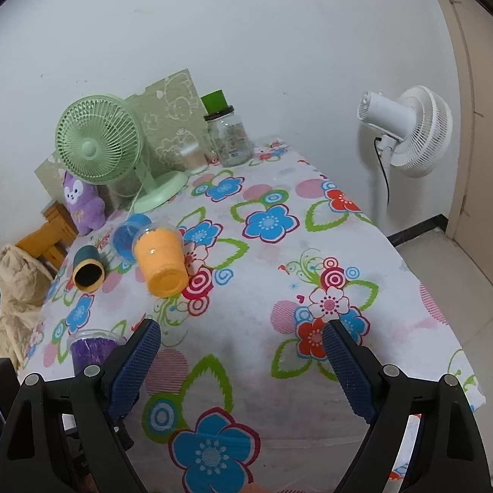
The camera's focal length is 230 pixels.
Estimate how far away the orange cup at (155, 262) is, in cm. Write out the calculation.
True size ≈ 5.9 cm
Opposite edges: (140, 268), (183, 251)
Size in pixels = √((183 − 140)² + (268 − 251)²) = 46 px
Distance = focal length × true size ÷ size in pixels = 230 × 5.9 ÷ 46 = 29.5 cm
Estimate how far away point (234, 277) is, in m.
0.280
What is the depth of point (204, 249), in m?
0.340
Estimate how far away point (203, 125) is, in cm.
56.9
